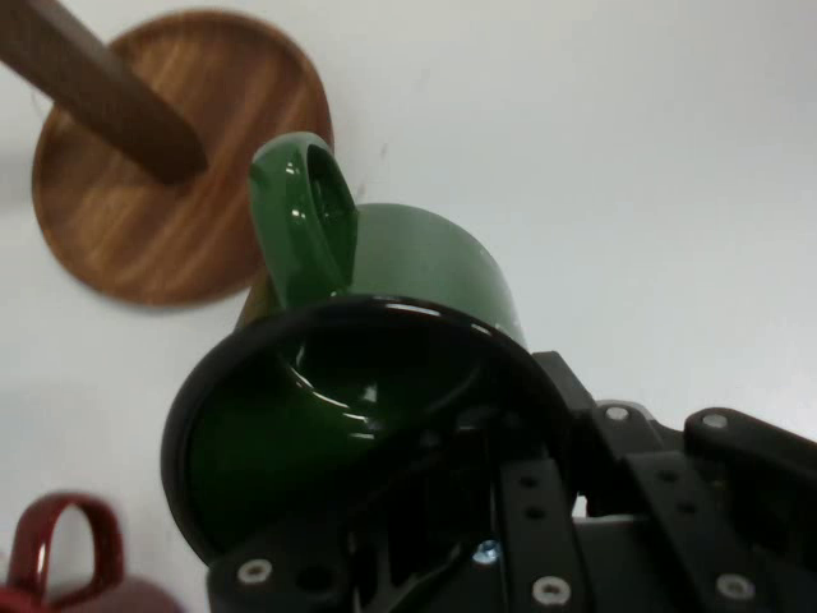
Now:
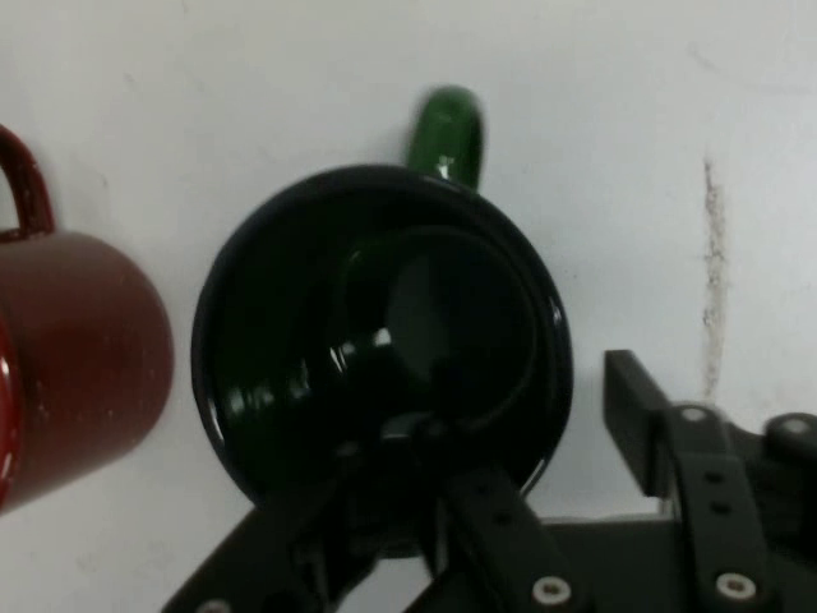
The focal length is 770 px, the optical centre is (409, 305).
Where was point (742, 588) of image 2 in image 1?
on the gripper
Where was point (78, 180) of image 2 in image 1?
[145, 535]
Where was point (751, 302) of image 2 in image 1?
out of view
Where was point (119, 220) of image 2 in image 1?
[173, 572]
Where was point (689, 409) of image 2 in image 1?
on the gripper
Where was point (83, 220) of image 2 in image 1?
[143, 570]
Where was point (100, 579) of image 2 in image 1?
out of view
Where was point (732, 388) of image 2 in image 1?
out of view
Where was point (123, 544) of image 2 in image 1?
out of view
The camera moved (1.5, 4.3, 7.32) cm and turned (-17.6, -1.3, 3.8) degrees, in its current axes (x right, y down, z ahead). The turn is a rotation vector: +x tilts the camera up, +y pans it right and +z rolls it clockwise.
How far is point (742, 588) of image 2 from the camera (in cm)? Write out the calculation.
Match in image 1: it moves with the camera, so can't triangulate
Depth: about 9.5 cm
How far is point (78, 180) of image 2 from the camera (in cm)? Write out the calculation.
Match in image 1: (145, 535)
Lens distortion: small
With the camera's turn undone = (145, 535) rotated by (17.6, 1.3, -3.8) degrees = (183, 307)
Disparity in y = 307 - 180 = 127 px
Pixels from centre = 307 - 305 = 2 px
Depth = (focal length * move down - pixels from centre * move ahead) / disparity = (770 * 4.3 - 2 * 7.32) / 127 = (3311 - 14.64) / 127 = 3296.36 / 127 = 26.0 cm
